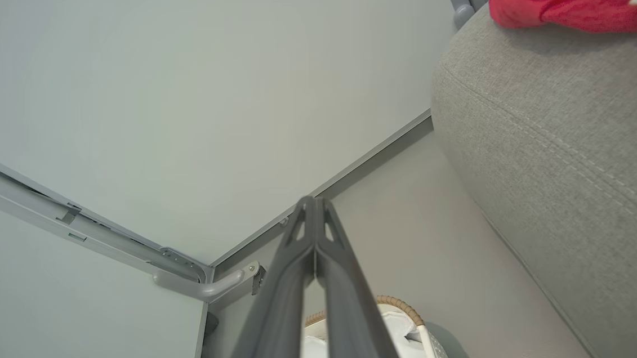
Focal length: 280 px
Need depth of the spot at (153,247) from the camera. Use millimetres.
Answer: 799 millimetres
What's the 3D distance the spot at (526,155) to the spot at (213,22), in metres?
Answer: 0.521 metres
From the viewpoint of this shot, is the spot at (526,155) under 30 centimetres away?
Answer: Yes
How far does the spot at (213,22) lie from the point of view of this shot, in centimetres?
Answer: 49.3 centimetres
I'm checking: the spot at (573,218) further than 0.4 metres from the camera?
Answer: No
